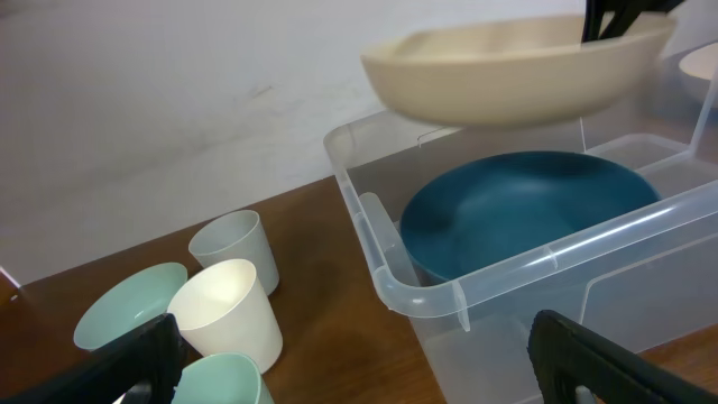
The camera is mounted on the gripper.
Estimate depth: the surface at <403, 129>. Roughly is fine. 39cm
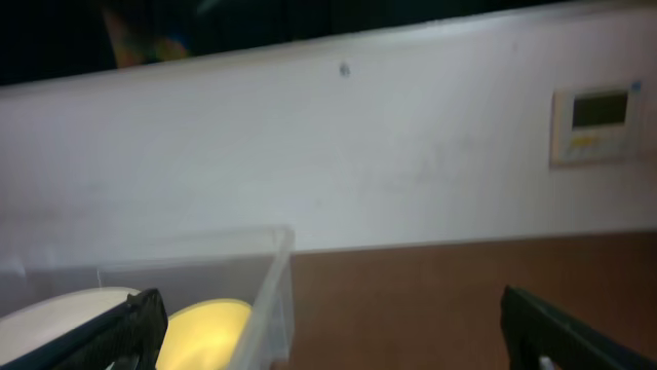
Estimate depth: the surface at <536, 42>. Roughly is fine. 52cm
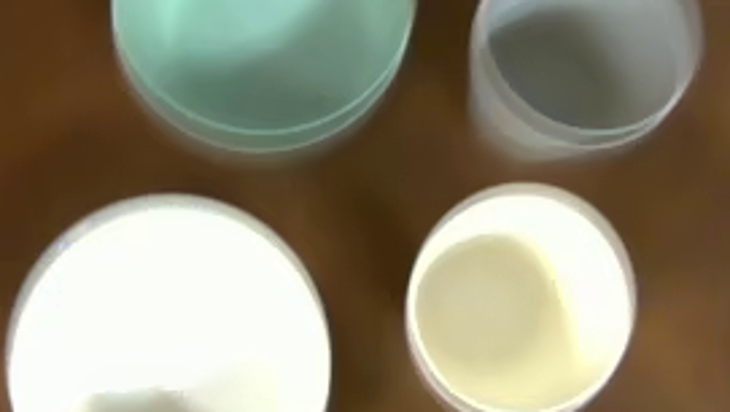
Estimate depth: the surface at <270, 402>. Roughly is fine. 37cm
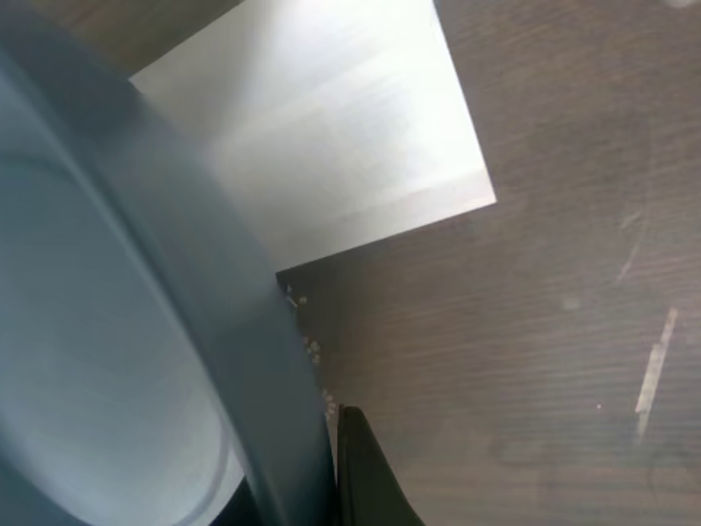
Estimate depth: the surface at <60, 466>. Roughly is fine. 13cm
